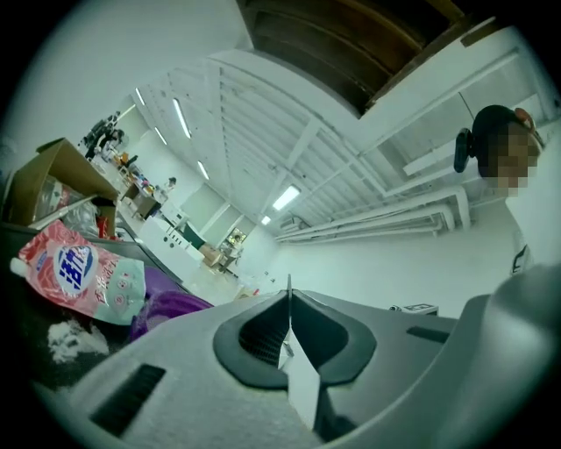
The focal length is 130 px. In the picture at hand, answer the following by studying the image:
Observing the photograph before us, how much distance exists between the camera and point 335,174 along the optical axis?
1492 millimetres

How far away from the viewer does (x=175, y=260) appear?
7.412 feet

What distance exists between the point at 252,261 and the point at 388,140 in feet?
16.543

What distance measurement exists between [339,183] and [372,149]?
849 millimetres

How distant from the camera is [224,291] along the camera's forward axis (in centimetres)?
331.9

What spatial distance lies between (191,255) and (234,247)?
242.5cm

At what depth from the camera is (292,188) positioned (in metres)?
2.003

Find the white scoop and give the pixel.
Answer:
[298,377]

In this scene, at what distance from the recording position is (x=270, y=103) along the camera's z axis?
1.337 metres

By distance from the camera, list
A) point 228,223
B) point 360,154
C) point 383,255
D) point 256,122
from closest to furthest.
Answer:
point 360,154
point 383,255
point 256,122
point 228,223

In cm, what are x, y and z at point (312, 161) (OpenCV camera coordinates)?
(40.2, -92.3, 181.6)

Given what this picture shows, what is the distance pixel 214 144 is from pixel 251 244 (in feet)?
11.671

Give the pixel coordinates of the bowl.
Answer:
(167, 309)

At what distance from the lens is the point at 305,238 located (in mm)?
3777

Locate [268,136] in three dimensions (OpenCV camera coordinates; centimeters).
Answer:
(-25.7, -139.3, 185.6)

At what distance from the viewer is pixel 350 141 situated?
1034 mm

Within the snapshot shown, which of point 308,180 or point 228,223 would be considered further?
point 228,223

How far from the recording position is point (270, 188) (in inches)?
129.09

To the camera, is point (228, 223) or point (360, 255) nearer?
point (360, 255)
